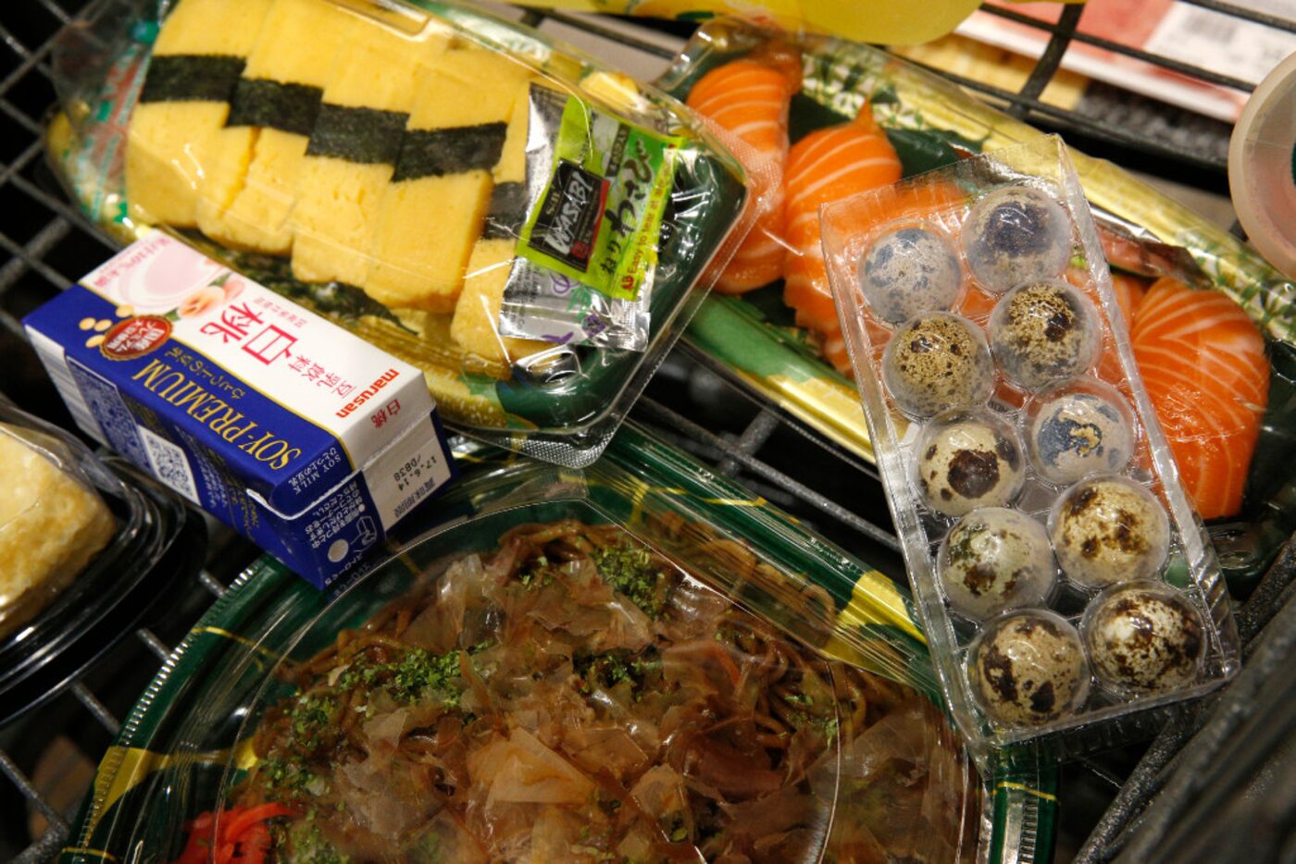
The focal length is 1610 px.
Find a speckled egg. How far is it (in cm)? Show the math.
Pixel: (1108, 533)
Opposite edges: (1049, 526), (1169, 537)
Size in the image = √((1169 - 1049)² + (537 - 526)²) = 121 px
Actual size ≈ 2.7 cm
Distance = focal length × actual size / size in the image = 1610 × 2.7 / 121 = 35.9 cm
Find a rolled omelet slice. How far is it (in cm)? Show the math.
Pixel: (496, 256)
Opposite edges: (486, 368), (525, 88)
Size in the image = √((525 - 486)² + (368 - 88)²) = 283 px
Actual size ≈ 7.5 cm
Distance = focal length × actual size / size in the image = 1610 × 7.5 / 283 = 42.7 cm
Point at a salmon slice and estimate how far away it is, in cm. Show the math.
Pixel: (1202, 388)
Opposite edges: (1182, 284), (1231, 514)
Size in the image = √((1231 - 1182)² + (514 - 284)²) = 235 px
Actual size ≈ 5.8 cm
Distance = focal length × actual size / size in the image = 1610 × 5.8 / 235 = 39.7 cm
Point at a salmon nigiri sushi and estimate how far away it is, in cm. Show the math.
Pixel: (766, 139)
Opposite edges: (753, 55), (758, 287)
Size in the image = √((758 - 753)² + (287 - 55)²) = 232 px
Actual size ≈ 6.6 cm
Distance = focal length × actual size / size in the image = 1610 × 6.6 / 232 = 45.8 cm
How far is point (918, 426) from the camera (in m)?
0.393
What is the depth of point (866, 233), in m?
0.418
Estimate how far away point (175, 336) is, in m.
0.414
